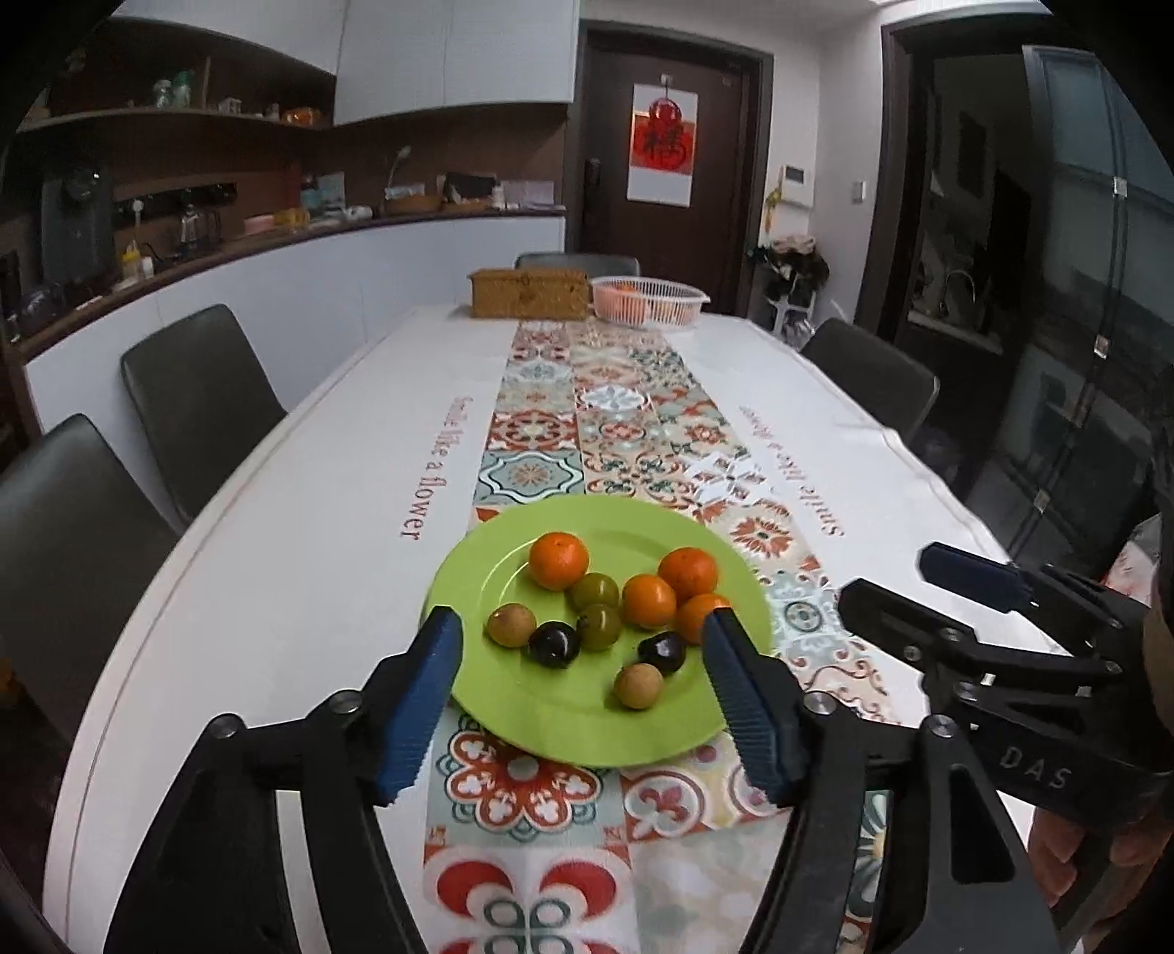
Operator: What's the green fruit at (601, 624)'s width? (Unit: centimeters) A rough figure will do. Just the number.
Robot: 3
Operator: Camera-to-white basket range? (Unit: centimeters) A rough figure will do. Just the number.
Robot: 84
